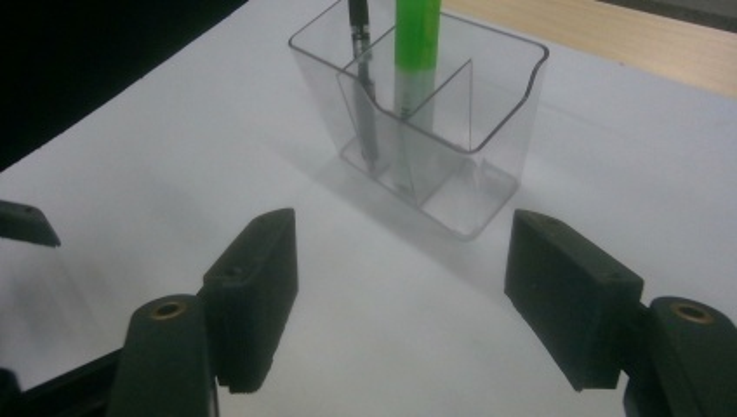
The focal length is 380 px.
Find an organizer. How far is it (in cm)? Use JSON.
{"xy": [440, 152], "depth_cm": 18.0}
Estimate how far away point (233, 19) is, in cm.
44.3
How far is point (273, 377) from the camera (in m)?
0.219
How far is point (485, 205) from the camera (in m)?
0.221
